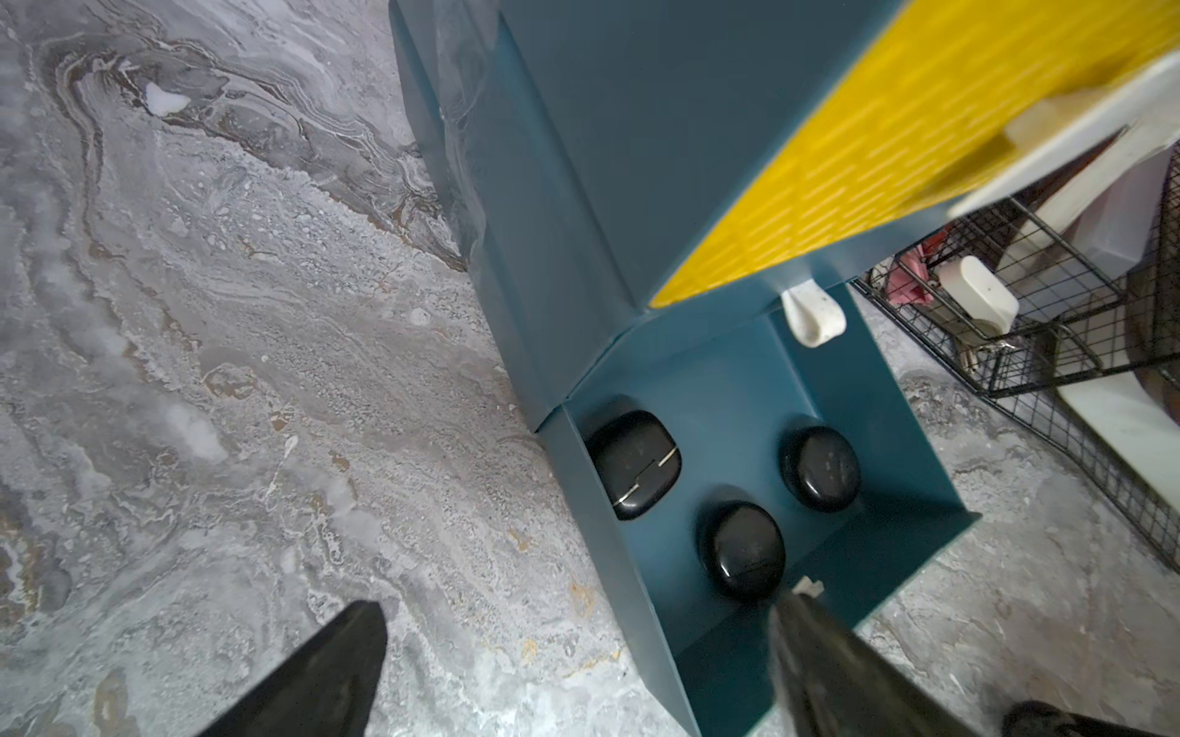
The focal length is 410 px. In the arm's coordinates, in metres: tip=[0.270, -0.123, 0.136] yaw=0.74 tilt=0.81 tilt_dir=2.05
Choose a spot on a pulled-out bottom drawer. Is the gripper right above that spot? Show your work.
Pulled-out bottom drawer: pixel (734, 395)
Where the gripper would land: (515, 559)
Gap right in the picture ≈ 0.137 m
Gap up in the picture ≈ 0.090 m
Picture right, in the arm's axes = (cos(yaw), sin(yaw)) = (cos(0.74), sin(0.74)) = (0.738, 0.674)
Picture up, in the arm's axes = (-sin(yaw), cos(yaw)) = (-0.674, 0.738)
Move = gap right × picture right + gap up × picture up = 0.137 × (0.738, 0.674) + 0.090 × (-0.674, 0.738) = (0.040, 0.159) m
Target = tip + move = (0.270, -0.123) + (0.040, 0.159) = (0.310, 0.036) m
Length of the move = √(0.040² + 0.159²) = 0.164 m
Lined up (within 0.02 m)? 0.164 ≥ 0.02, so no
